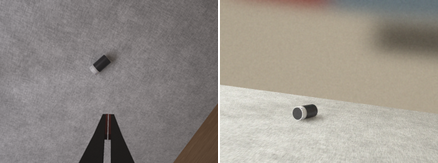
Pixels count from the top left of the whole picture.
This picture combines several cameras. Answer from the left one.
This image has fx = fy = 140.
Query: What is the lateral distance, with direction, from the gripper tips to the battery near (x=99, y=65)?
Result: 2.9 centimetres left.
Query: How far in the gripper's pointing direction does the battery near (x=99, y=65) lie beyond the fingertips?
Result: 27.5 centimetres more.
